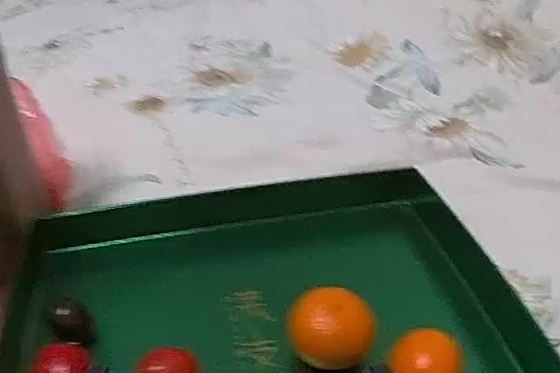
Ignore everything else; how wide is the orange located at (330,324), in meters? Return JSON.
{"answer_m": 0.047}

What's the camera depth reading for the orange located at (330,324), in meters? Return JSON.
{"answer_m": 0.245}

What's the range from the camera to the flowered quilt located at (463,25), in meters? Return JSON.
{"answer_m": 0.555}

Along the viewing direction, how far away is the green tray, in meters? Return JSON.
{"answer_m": 0.330}

